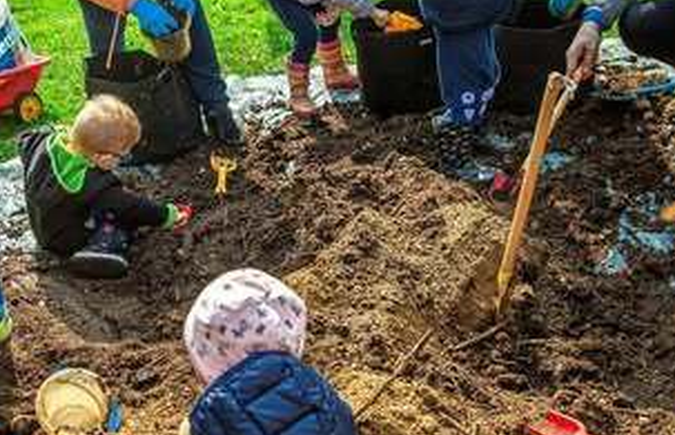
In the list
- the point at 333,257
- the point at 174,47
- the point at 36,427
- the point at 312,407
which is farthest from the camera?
the point at 174,47

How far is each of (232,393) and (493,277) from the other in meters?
1.70

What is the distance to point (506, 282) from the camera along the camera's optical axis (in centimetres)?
340

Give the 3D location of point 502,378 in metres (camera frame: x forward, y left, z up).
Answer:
(3.17, -0.50, -0.49)

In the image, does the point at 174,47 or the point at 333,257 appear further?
the point at 174,47

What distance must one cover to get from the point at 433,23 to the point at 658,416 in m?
1.91

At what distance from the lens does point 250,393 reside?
1.99 metres

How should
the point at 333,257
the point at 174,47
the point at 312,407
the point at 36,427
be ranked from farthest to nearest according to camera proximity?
1. the point at 174,47
2. the point at 333,257
3. the point at 36,427
4. the point at 312,407

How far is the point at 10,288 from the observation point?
3.79 m

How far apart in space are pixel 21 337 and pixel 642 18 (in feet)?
9.13

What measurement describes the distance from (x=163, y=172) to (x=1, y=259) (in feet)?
3.00

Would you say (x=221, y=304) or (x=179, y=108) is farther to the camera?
(x=179, y=108)

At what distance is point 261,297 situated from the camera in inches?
82.8

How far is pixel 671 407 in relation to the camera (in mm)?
3053

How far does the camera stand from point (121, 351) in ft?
11.1

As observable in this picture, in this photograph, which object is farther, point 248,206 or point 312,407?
point 248,206

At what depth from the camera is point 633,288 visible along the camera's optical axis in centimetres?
358

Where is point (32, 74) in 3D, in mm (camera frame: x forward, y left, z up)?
(5067, 1594, 745)

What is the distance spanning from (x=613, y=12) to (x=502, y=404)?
70.7 inches

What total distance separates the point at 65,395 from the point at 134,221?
1.07 m

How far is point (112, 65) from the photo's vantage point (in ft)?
15.0

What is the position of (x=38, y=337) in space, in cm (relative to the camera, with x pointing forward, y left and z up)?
(349, 106, -43)

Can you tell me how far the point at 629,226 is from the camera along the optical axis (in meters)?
3.88
